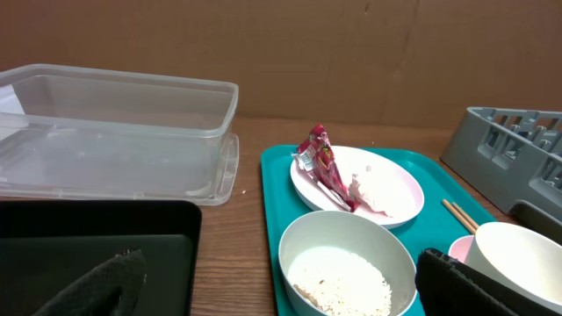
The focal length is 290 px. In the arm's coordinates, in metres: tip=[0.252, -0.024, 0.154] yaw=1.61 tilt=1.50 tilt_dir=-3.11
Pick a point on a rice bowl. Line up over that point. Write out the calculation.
Rice bowl: at (345, 263)
Where the gripper would land: below the picture
Error right in the picture ≈ 0.083 m
Error up in the picture ≈ 0.129 m
Picture right, in the arm's axes = (cos(yaw), sin(yaw)) = (cos(1.61), sin(1.61)) = (-0.039, 0.999)
Picture up, in the arm's axes = (-sin(yaw), cos(yaw)) = (-0.999, -0.039)
Move = error right × picture right + error up × picture up = 0.083 × (-0.039, 0.999) + 0.129 × (-0.999, -0.039) = (-0.132, 0.078) m
Target = tip + move = (0.252, -0.024) + (-0.132, 0.078) = (0.120, 0.054) m
Distance to move = √((-0.132)² + 0.078²) = 0.153 m
Lined up already (within 0.02 m)? 0.153 ≥ 0.02, so no
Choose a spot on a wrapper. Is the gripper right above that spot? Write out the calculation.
Wrapper: at (323, 162)
Where the gripper would land: below the picture
Error right in the picture ≈ 0.072 m
Error up in the picture ≈ 0.272 m
Picture right, in the arm's axes = (cos(yaw), sin(yaw)) = (cos(1.61), sin(1.61)) = (-0.039, 0.999)
Picture up, in the arm's axes = (-sin(yaw), cos(yaw)) = (-0.999, -0.039)
Move = error right × picture right + error up × picture up = 0.072 × (-0.039, 0.999) + 0.272 × (-0.999, -0.039) = (-0.275, 0.061) m
Target = tip + move = (0.252, -0.024) + (-0.275, 0.061) = (-0.023, 0.037) m
Distance to move = √((-0.275)² + 0.061²) = 0.282 m
Lined up (within 0.02 m)? 0.282 ≥ 0.02, so no
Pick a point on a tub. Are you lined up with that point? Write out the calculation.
Tub: at (114, 132)
Where the gripper would land: below the picture
Error right in the picture ≈ -0.167 m
Error up in the picture ≈ 0.202 m
Picture right, in the arm's axes = (cos(yaw), sin(yaw)) = (cos(1.61), sin(1.61)) = (-0.039, 0.999)
Picture up, in the arm's axes = (-sin(yaw), cos(yaw)) = (-0.999, -0.039)
Move = error right × picture right + error up × picture up = -0.167 × (-0.039, 0.999) + 0.202 × (-0.999, -0.039) = (-0.195, -0.175) m
Target = tip + move = (0.252, -0.024) + (-0.195, -0.175) = (0.057, -0.199) m
Distance to move = √((-0.195)² + (-0.175)²) = 0.262 m
Lined up (within 0.02 m)? 0.262 ≥ 0.02, so no
